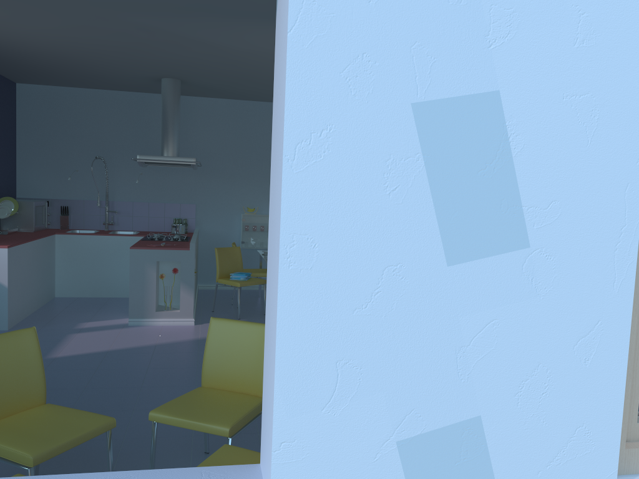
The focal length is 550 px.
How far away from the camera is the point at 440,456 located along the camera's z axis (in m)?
1.12

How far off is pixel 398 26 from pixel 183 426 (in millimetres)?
1857

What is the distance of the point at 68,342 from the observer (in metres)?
4.63

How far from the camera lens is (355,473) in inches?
42.7

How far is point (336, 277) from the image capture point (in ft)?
3.42

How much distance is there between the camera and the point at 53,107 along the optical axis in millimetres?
6786

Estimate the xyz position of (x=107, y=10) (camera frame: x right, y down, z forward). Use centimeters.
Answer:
(-143, -155, 374)

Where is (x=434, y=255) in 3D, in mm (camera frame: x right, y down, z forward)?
(223, 31, 1077)

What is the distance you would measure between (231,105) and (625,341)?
21.6 feet

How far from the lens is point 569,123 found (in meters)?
1.11

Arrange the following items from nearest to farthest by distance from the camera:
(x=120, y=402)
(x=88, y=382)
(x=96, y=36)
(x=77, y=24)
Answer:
(x=120, y=402)
(x=88, y=382)
(x=77, y=24)
(x=96, y=36)

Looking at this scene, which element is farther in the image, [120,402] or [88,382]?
[88,382]

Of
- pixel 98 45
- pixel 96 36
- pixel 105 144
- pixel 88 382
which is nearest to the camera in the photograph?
pixel 88 382

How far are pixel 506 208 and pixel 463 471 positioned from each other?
21.3 inches

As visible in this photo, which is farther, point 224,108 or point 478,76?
point 224,108

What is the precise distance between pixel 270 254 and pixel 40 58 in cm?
519

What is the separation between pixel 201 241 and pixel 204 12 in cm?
397

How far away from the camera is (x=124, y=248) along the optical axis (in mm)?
6520

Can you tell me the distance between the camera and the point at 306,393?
1.05 metres

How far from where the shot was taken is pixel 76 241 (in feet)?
21.0

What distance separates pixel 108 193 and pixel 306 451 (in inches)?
253

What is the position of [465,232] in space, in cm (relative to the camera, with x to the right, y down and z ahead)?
(29, -1, 109)

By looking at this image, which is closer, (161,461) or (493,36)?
(493,36)
